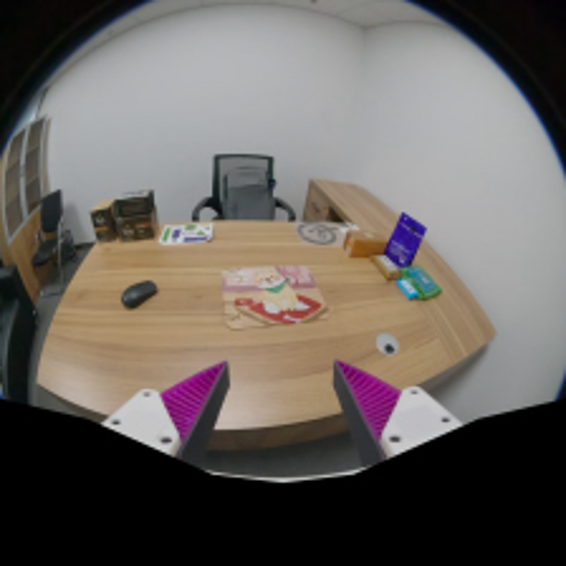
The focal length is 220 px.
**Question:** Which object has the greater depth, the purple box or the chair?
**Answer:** The chair

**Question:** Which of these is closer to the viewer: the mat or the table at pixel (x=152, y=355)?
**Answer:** The table

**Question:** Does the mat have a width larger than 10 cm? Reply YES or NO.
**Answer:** YES

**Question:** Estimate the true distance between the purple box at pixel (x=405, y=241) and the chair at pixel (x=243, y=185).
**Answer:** 101.3 cm

